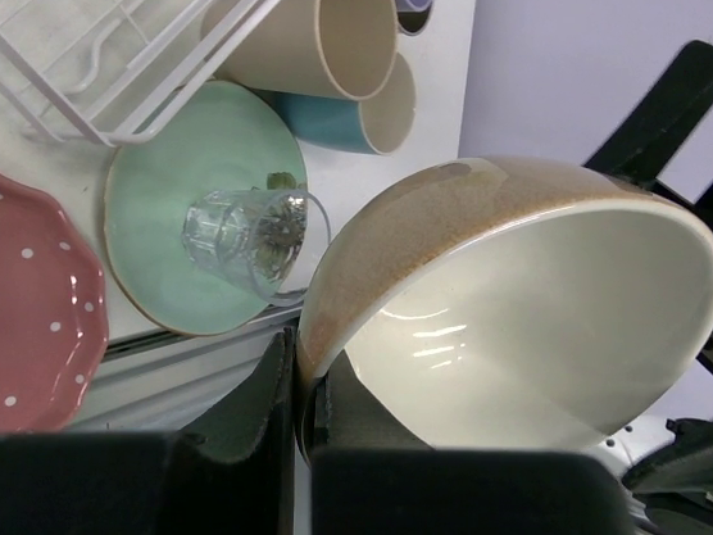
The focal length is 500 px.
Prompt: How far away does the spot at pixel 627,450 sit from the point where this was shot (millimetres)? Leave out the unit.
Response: 446

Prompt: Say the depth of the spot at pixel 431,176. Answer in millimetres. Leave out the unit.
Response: 122

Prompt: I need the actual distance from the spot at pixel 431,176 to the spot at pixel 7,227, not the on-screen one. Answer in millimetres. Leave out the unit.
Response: 276

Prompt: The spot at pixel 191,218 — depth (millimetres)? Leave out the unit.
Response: 382

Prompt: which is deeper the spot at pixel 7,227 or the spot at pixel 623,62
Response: spot at pixel 623,62

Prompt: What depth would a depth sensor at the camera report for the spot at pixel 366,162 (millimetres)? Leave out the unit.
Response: 572

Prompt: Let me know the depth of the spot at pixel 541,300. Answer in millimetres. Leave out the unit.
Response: 174

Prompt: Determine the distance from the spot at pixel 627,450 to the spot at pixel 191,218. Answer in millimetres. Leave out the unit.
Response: 422

